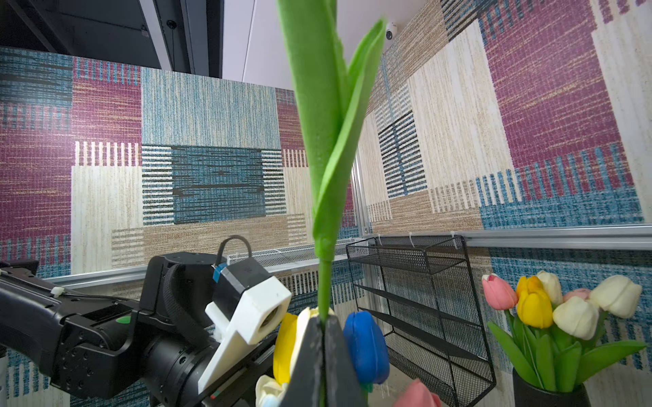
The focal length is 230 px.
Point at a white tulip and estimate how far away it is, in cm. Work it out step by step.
Position in the image: (576, 315)
Edges: (569, 333), (584, 300)
Span in pixels = sqrt((584 - 569)^2 + (333 - 300)^2) = 36 px
Physical span ≈ 4.0 cm
Distance from the camera = focal length * physical span / span in pixels = 230 * 4.0 / 36 = 25.6 cm
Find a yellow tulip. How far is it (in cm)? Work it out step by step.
Position in the image: (535, 306)
Edges: (534, 276), (534, 327)
Span in pixels = 327 - 276 = 51 px
Physical span ≈ 6.8 cm
Distance from the camera = focal length * physical span / span in pixels = 230 * 6.8 / 51 = 30.7 cm
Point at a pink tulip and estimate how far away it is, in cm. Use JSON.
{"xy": [501, 297], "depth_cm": 32.1}
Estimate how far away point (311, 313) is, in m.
0.170
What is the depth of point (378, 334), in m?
0.164
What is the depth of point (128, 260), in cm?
58.8
